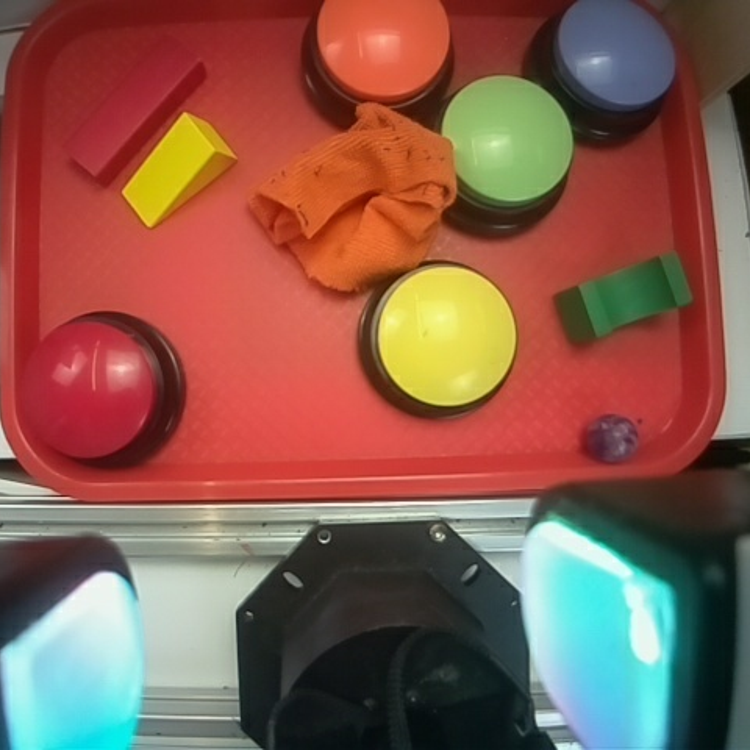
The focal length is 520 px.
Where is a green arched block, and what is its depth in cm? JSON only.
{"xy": [625, 299], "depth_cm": 28.2}
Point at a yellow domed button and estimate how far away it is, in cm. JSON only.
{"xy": [442, 333], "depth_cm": 25.9}
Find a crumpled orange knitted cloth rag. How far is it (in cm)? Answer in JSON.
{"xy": [360, 197], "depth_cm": 28.2}
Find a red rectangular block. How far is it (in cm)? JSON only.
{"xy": [138, 113], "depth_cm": 28.3}
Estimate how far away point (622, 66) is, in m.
0.266
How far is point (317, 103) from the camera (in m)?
0.290
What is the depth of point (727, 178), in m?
0.308
